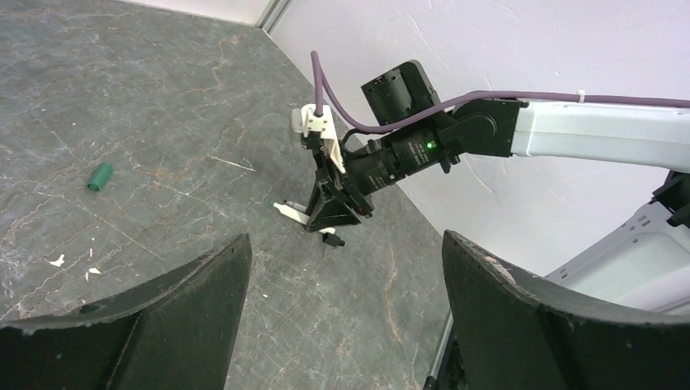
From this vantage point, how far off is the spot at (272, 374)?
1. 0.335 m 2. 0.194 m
1
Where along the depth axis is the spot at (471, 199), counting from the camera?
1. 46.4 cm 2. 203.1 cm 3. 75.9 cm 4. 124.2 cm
3
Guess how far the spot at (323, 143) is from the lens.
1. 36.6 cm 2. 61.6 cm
1
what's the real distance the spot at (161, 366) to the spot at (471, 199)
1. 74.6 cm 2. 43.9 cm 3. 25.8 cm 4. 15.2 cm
1
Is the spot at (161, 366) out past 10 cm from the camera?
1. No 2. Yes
1
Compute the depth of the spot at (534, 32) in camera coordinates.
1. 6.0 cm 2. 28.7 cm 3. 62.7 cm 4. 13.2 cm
3
